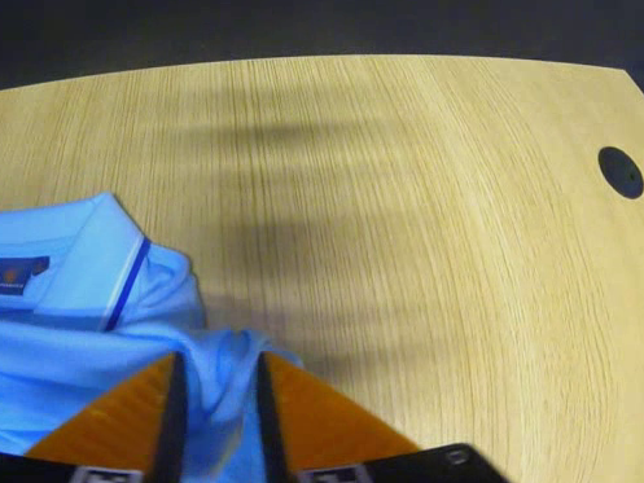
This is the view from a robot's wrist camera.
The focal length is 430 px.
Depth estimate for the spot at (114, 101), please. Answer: 27.2 cm
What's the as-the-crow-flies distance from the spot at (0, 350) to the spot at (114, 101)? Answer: 22.6 cm
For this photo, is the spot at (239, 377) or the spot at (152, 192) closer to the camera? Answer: the spot at (239, 377)
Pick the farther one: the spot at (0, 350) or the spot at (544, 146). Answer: the spot at (544, 146)
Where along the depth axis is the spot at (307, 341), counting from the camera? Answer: 21.1 cm
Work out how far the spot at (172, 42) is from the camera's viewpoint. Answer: 26.1 cm
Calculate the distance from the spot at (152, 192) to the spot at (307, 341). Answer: 13.9 cm
